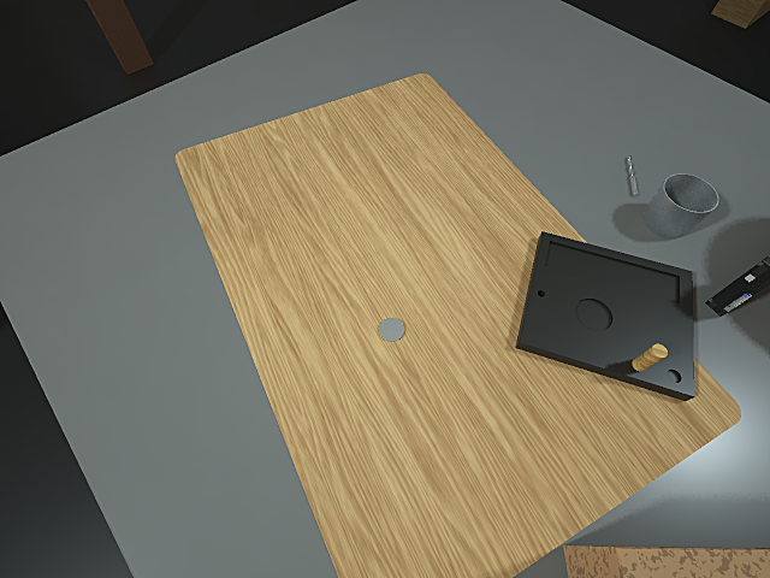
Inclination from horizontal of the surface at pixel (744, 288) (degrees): 90
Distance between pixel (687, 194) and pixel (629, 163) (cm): 7.6
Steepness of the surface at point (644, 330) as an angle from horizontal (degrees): 0
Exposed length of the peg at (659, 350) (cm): 3.2
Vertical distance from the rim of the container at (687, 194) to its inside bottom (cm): 4.2
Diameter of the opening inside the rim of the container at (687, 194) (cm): 4.9
